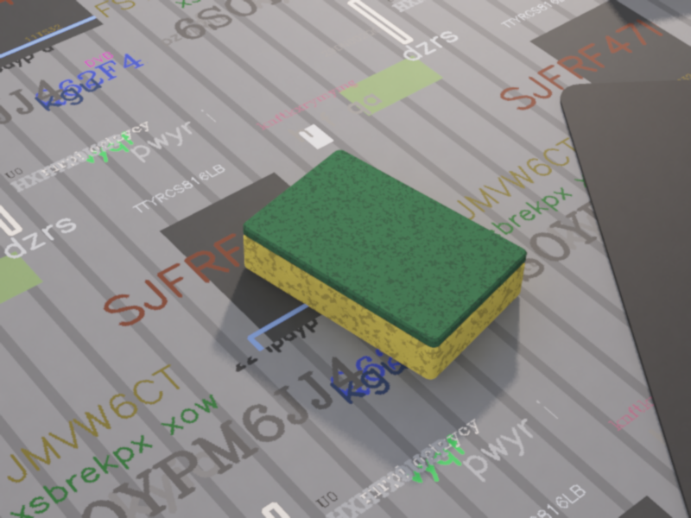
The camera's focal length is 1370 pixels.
- Find the depth of the sponge at (384, 262). I need it in m. Number only.
= 0.609
- I'd like to know which is nearer the camera: the surface at (96, 451) or the surface at (59, 237).
= surface at (96, 451)
- how far away is the surface at (522, 141) from the camera in this shot
I need it in m. Number only.
= 0.713
- How far does the camera sit from the surface at (369, 206) in m? Number only.
= 0.634
- From this vantage point, how far off is the surface at (435, 296) in m? Number only.
= 0.595
